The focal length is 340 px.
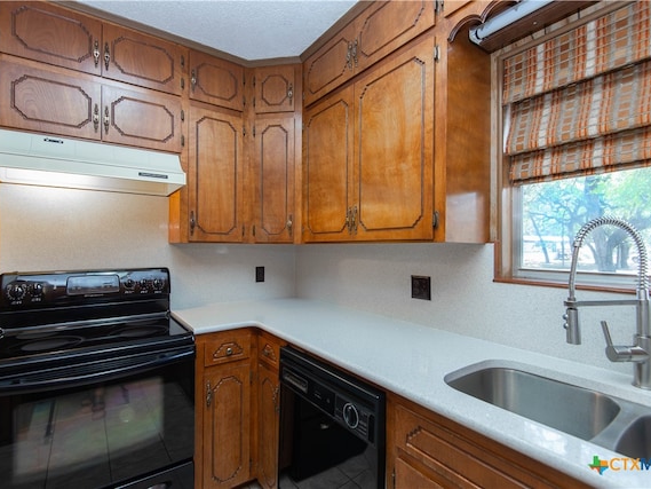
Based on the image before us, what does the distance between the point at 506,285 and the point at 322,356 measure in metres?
0.79

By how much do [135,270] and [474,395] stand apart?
1.80m

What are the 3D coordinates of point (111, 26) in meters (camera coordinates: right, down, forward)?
(-1.08, -1.10, 1.71)

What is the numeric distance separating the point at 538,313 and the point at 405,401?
653mm

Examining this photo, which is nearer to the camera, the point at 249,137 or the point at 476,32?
the point at 476,32

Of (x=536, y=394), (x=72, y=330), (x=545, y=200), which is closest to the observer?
(x=536, y=394)

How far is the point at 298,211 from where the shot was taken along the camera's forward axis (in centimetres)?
207

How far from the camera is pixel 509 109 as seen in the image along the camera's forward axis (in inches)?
56.5

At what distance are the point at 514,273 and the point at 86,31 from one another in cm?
229

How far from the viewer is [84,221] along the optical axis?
6.13 feet

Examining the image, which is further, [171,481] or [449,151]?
[171,481]

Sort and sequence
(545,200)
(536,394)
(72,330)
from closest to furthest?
(536,394)
(545,200)
(72,330)

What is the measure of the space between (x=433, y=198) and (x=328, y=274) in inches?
45.9

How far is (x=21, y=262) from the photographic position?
1.71m

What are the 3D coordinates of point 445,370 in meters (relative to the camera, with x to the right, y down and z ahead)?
(0.40, 0.42, 1.13)

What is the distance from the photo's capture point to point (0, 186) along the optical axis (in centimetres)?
166

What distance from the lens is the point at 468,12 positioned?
122 cm

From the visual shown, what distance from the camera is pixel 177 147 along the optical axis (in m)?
1.89

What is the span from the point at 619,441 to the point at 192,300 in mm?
2100

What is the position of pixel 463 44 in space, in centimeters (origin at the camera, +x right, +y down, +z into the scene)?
(54, -78, 133)

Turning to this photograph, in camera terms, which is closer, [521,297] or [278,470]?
[521,297]

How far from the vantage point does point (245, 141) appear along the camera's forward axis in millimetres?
2127

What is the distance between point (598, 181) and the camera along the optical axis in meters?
1.23
